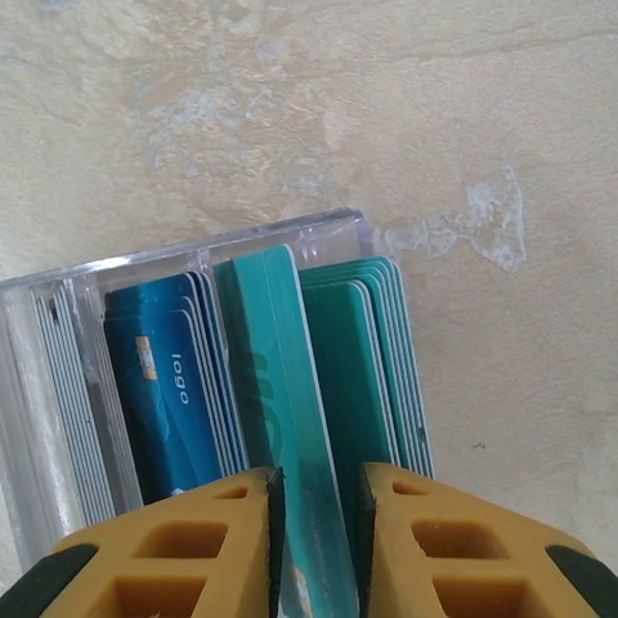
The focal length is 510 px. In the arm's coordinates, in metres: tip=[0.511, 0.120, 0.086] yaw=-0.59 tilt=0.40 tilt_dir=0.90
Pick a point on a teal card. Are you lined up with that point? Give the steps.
Teal card: at (282, 374)
Going straight down, the gripper lands at: (321, 488)
Offset right in the image ~ -0.007 m
Offset up in the image ~ 0.022 m
Image right, in the arm's axes = (cos(yaw), sin(yaw)) = (cos(-0.59), sin(-0.59)) = (0.831, -0.556)
Image up, in the arm's axes = (-sin(yaw), cos(yaw)) = (0.556, 0.831)
Move = offset right * image right + offset up * image up = -0.007 * (0.831, -0.556) + 0.022 * (0.556, 0.831) = (0.006, 0.022) m
New position = tip + move = (0.511, 0.120) + (0.006, 0.022) = (0.517, 0.142) m
Distance to move = sqrt(0.006**2 + 0.022**2) = 0.023 m
Lined up (within 0.02 m)? 0.023 >= 0.02, so no
